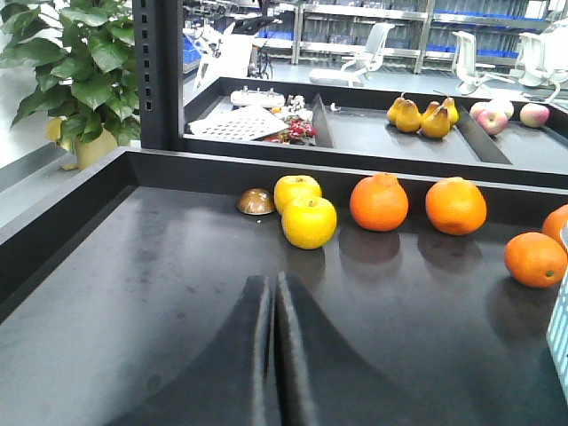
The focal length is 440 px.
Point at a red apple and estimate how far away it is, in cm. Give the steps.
Position in the image: (493, 120)
Endpoints: (484, 110), (502, 130)
Span in the image = √((502 − 484)² + (130 − 110)²) = 27 px
Actual span ≈ 8.6 cm
Depth = focal length × actual span ÷ span in the image = 440 × 8.6 ÷ 27 = 140.1 cm
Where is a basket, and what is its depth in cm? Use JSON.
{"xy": [556, 335], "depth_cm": 48.4}
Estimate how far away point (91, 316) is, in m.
0.50
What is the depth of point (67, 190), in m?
0.66
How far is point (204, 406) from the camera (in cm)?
6.2
